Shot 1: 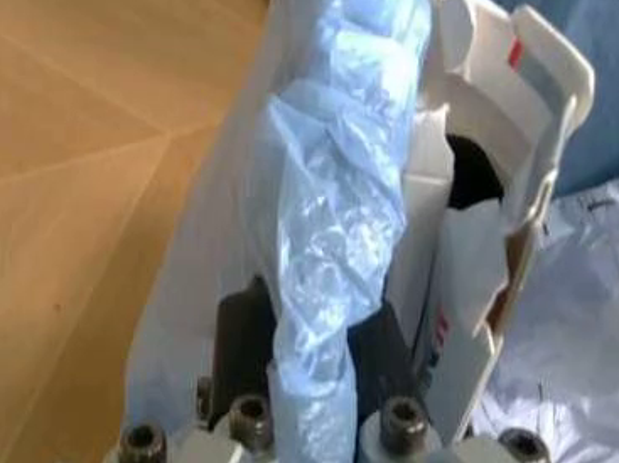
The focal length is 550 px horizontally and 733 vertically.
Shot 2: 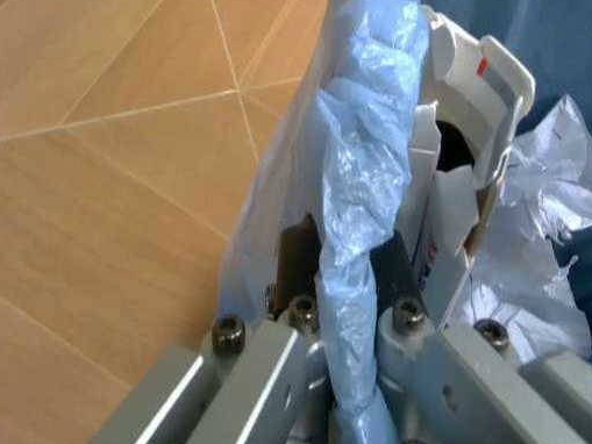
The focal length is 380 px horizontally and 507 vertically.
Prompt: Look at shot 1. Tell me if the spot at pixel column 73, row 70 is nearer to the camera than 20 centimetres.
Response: No

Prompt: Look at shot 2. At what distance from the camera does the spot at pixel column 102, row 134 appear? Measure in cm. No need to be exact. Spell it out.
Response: Forty-three centimetres

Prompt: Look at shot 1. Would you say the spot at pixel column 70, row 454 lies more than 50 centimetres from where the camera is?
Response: No

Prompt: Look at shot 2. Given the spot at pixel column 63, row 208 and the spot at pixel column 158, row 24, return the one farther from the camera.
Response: The spot at pixel column 158, row 24

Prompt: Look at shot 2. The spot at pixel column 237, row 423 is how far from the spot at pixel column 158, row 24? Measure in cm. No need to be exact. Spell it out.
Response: Fifty-two centimetres

